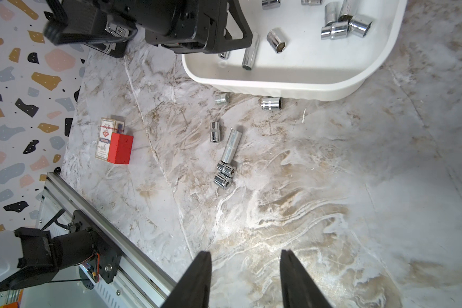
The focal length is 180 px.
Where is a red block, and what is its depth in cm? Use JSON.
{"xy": [120, 149], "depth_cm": 37.2}
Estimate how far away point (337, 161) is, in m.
0.219
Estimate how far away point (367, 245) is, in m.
0.201
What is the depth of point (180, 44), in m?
0.170
